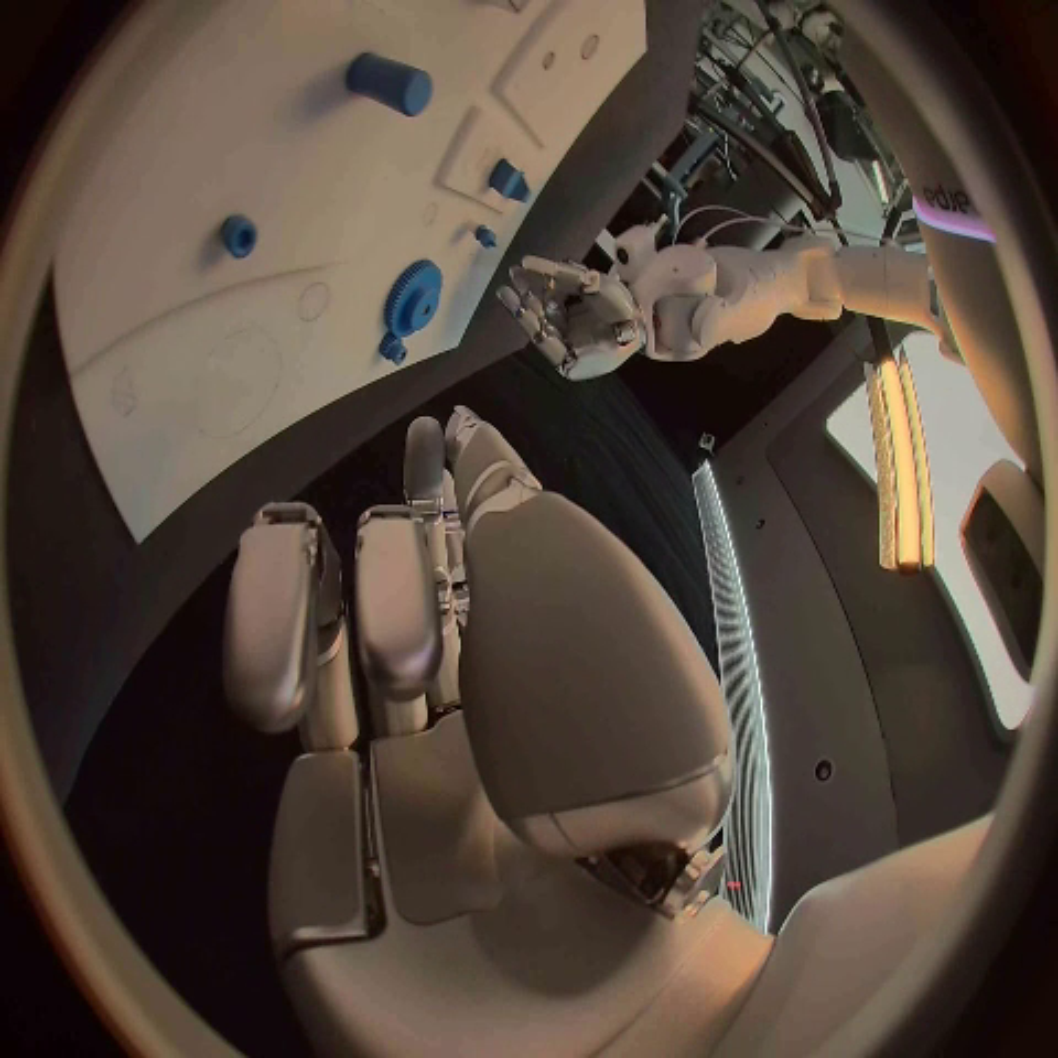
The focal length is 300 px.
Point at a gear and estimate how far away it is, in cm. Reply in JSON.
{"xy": [415, 294], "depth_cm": 20.7}
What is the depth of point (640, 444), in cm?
213.3
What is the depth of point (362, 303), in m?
0.177
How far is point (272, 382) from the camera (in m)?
0.146
